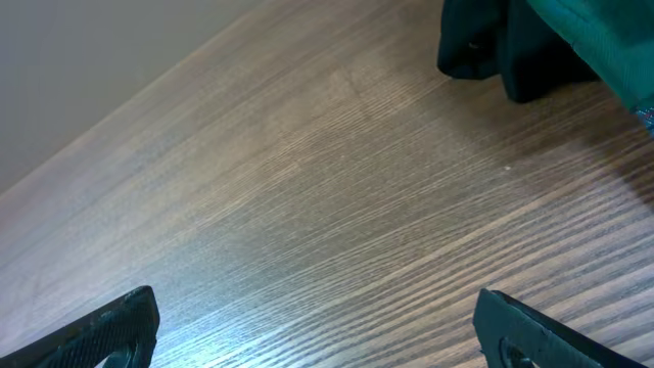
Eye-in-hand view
Prompt: fingertips to the black cloth garment seen at [498, 40], forward component along the approach axis only? Reply in plain English.
Response: 17.0 cm.

Prompt: How far past the fingertips, in the pointing direction, is the green fabric seen at [605, 27]? Reply in plain English.
Response: It's 8.5 cm.

Prompt: What's the lateral misalignment of the black cloth garment seen at [498, 40] relative to the jaws? Reply in plain English.
Response: Approximately 11.6 cm to the right.

Prompt: Compared with the jaws, is the green fabric seen at [605, 27] on the left or the right? Reply in plain English.
Response: Easy: right.

Prompt: in gripper frame, up/down to the black cloth garment seen at [498, 40]? Reply in plain English.
Response: I'd say 6.7 cm up.

